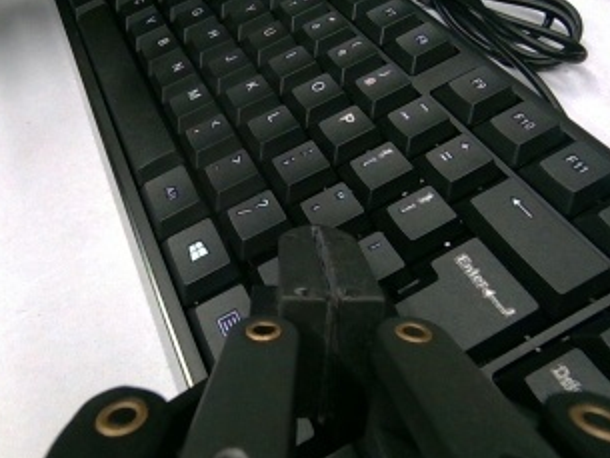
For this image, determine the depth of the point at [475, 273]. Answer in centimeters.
Looks like 10.7 centimeters.
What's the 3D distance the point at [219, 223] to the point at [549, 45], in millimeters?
Straight line: 142 millimeters.
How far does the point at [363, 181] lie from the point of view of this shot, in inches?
The point at [363, 181] sits about 4.9 inches away.
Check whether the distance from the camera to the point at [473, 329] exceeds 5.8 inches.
No
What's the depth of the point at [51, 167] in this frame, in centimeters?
Close to 16.8 centimeters.
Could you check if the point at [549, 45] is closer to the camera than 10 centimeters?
No
